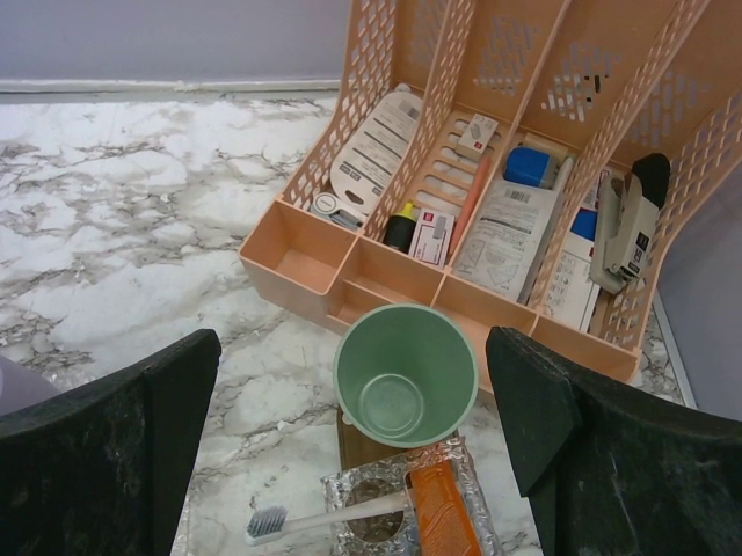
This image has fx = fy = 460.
Prompt: If a laser dot intended for the mint green cup fell on the stapler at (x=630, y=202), would the dot be off to the right or left of where it should be?
Response: right

Prompt: With only leftward moves allowed in the camera's view, which of the stapler or the mint green cup should be moved to close the gap between them?
Response: the stapler

